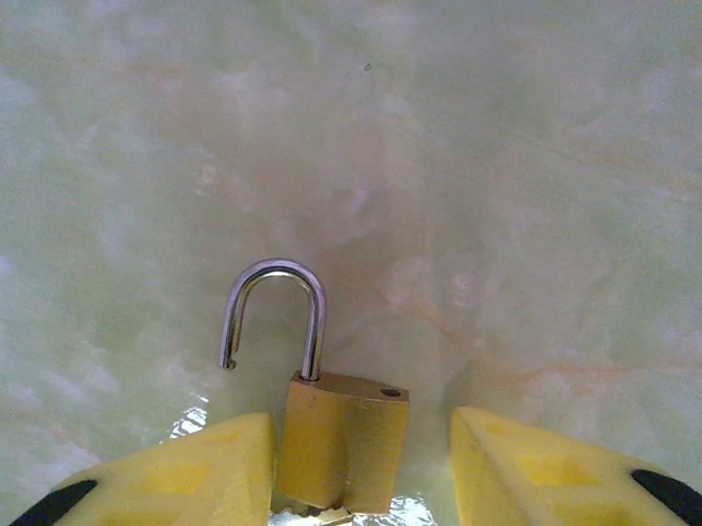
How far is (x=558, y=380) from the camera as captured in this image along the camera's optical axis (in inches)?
3.70

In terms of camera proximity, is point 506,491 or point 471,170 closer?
point 506,491

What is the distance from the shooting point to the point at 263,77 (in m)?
0.091

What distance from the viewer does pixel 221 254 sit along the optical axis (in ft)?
0.305

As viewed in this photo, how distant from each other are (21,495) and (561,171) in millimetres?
141

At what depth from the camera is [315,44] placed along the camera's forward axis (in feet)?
0.295

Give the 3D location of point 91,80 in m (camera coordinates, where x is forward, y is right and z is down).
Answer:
(0.091, -0.056, -0.039)

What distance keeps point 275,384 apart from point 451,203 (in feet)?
0.181

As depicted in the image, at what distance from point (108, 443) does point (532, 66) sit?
0.410 ft

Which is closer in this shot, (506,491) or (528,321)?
(506,491)

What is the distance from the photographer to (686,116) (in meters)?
0.090

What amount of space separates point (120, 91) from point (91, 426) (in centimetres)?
7.5

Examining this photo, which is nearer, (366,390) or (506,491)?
(506,491)

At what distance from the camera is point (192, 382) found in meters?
0.095

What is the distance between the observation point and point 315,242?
0.093 meters

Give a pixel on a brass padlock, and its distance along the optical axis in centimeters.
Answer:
(342,438), 8.2 centimeters

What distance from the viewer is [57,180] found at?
0.303 feet

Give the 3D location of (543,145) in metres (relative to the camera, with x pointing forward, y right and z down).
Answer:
(0.091, 0.041, -0.025)
